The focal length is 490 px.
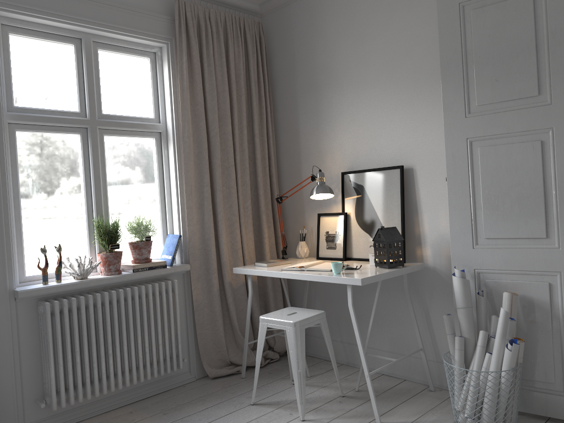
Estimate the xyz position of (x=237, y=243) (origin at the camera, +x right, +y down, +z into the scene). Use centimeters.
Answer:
(-33, 24, 357)

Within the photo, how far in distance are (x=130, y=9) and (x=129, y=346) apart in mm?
2151

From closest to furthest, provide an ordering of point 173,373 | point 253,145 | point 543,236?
point 543,236, point 173,373, point 253,145

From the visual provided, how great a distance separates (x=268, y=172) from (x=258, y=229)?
1.51 feet

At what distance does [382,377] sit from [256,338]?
3.18 feet

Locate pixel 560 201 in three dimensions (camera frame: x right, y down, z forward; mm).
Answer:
(1379, -42, 2415)

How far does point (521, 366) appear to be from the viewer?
2.36m

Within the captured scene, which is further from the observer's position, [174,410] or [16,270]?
[174,410]

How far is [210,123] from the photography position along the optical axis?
136 inches

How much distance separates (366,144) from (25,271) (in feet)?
7.41

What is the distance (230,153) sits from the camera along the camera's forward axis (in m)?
3.56

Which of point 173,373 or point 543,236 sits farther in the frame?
point 173,373

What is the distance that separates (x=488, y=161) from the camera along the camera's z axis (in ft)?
8.56

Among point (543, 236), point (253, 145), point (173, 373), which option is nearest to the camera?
point (543, 236)

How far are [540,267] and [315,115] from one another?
1.86 m

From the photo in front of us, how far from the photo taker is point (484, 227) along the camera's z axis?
8.65ft

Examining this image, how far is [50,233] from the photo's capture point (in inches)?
115

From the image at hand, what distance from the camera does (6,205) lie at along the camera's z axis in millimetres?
2644

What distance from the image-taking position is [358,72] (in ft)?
11.0

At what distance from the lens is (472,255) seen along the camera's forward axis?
2.68 m

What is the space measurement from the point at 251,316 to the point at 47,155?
1.77 metres

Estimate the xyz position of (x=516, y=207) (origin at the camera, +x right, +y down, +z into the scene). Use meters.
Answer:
(1.22, -0.01, 2.54)

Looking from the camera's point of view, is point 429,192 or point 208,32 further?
point 208,32
